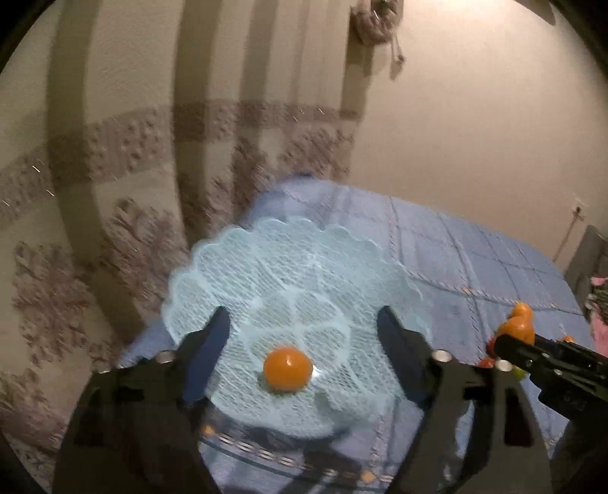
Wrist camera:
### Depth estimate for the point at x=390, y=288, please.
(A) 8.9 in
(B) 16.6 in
A

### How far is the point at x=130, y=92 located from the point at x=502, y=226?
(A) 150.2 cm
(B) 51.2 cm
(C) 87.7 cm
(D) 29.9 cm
A

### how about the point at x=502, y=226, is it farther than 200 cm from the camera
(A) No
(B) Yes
A

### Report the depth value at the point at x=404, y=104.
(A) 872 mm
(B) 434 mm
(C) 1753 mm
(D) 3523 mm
A

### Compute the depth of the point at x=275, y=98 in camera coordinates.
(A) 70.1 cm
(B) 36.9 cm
B

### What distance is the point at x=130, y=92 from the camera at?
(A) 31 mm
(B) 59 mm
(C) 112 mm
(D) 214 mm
C

